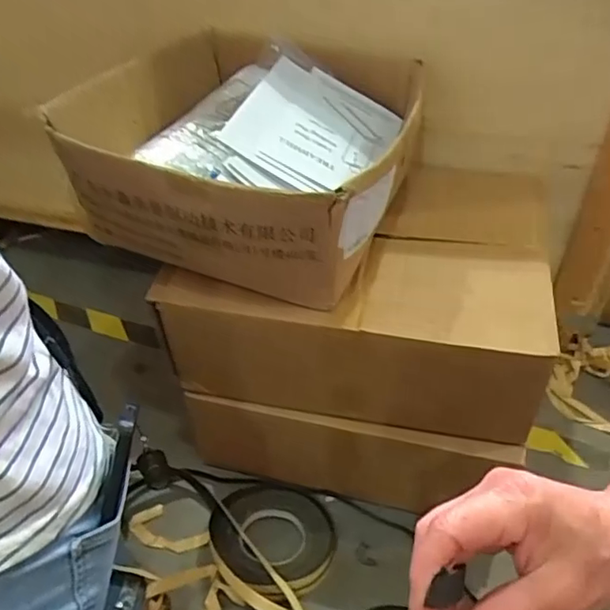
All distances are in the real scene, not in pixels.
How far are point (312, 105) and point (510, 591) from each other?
1.983 ft

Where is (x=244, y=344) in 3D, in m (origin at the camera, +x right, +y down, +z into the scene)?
(-0.071, 0.047, 0.681)

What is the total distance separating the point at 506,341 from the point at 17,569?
47.6cm

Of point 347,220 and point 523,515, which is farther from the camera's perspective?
point 347,220

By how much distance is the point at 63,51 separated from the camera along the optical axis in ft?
3.442

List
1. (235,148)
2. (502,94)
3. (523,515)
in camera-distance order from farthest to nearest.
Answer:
(502,94) → (235,148) → (523,515)

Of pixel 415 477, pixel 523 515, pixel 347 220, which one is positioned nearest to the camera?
pixel 523 515

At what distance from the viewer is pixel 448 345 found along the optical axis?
59.6cm

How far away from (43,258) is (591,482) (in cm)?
118.3

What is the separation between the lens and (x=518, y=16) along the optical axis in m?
0.758

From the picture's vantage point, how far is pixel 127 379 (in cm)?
100.4

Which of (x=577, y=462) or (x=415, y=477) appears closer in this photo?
(x=415, y=477)

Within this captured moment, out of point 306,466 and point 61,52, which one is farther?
point 61,52

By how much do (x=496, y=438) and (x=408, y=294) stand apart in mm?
204

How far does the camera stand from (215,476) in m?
0.853

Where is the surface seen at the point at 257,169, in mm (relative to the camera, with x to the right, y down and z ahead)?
(-51, -146, 623)

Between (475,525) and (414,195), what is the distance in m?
0.586

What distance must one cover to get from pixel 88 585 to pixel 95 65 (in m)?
0.964

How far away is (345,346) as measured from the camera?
0.640 m

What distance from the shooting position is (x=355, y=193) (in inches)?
21.16

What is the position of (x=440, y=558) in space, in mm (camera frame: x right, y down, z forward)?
(60, 112, 254)

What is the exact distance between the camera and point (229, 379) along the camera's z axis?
0.732m

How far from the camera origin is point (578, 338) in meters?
1.005
